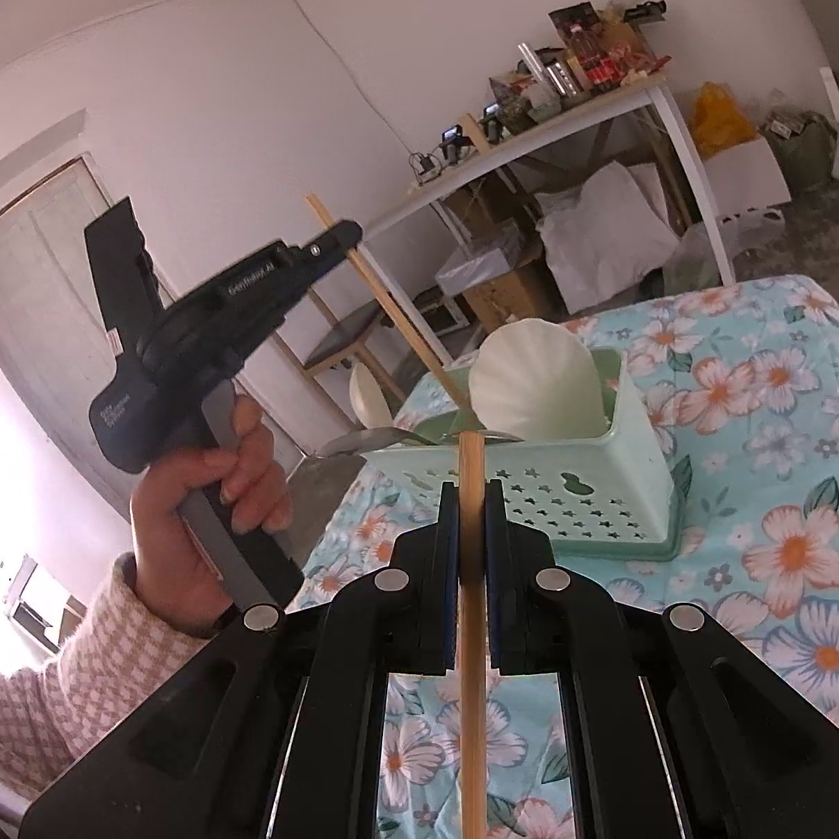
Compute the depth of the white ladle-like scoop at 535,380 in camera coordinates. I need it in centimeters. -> 19.6 cm.
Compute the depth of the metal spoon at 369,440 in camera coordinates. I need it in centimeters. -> 26.6 cm.
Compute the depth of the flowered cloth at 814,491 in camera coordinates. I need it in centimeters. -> 20.1 cm.
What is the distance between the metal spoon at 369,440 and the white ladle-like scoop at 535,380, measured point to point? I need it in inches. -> 4.9 in.
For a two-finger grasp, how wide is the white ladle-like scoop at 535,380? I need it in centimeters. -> 6.1 cm.
